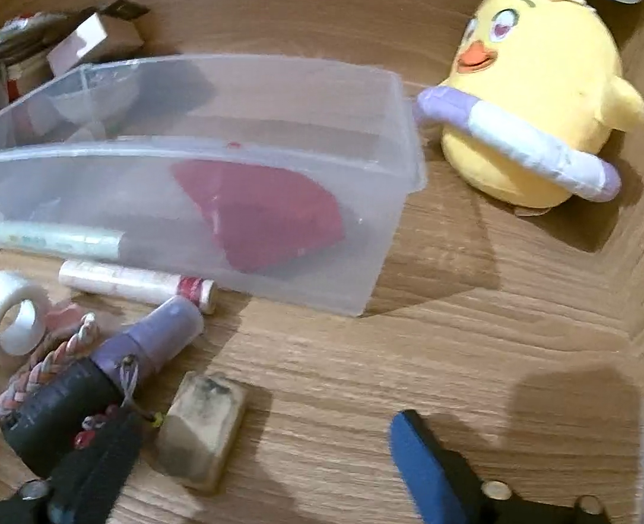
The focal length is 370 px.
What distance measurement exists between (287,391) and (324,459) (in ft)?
0.10

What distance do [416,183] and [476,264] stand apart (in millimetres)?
113

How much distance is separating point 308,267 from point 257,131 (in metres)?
0.17

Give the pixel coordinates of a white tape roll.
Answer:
[12, 312]

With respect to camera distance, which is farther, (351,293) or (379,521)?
(351,293)

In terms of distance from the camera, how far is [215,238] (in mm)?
142

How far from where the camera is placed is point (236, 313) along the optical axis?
158 millimetres

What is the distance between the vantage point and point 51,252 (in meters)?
0.17

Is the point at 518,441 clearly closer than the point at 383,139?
Yes

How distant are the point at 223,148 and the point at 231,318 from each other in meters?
0.08

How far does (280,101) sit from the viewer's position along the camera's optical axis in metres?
0.25

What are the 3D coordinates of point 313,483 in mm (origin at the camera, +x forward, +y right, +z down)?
(109, -1, 75)

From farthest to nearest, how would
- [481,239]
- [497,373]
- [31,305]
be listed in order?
[481,239] → [497,373] → [31,305]

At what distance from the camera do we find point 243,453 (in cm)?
11.3

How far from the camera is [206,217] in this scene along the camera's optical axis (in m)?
0.14

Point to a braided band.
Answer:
(48,369)

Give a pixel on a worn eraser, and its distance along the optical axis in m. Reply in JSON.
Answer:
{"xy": [203, 436], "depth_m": 0.107}

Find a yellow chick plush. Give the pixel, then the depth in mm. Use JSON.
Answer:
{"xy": [538, 85], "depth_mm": 174}

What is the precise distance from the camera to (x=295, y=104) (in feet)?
0.82

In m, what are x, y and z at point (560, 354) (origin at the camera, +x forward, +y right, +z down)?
(0.164, 0.131, 0.043)

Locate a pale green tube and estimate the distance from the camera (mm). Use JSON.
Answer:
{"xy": [55, 236], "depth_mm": 157}

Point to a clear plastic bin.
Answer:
[175, 164]

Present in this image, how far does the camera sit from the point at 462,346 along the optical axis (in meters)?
0.16
